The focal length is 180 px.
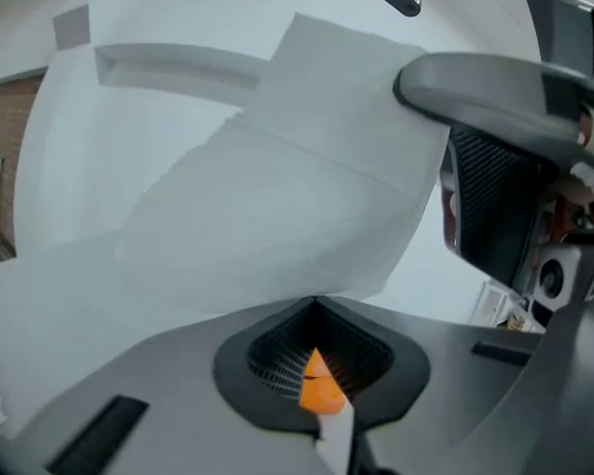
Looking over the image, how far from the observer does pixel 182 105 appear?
1.979 ft

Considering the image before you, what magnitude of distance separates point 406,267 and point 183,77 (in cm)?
158.4

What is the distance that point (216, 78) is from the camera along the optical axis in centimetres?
59.1

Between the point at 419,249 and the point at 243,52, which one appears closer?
the point at 243,52

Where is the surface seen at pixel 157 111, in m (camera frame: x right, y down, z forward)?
(-0.661, -0.546, 0.588)

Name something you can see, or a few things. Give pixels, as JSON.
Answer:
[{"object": "box", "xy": [317, 382]}, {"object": "tissue", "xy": [288, 182]}]

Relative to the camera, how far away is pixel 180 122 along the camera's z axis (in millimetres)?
624

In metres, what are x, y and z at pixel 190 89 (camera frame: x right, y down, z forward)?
(-0.507, -0.651, 0.587)

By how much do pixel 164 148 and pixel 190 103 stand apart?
0.233 metres

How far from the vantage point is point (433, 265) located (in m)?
1.034

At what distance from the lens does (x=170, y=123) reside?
61.7 centimetres

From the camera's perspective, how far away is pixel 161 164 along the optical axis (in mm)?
659

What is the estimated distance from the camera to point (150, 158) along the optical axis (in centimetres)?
64.3

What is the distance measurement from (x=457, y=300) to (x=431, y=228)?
85.3 centimetres

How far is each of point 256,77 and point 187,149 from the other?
446 millimetres

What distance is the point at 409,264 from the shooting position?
98.4cm
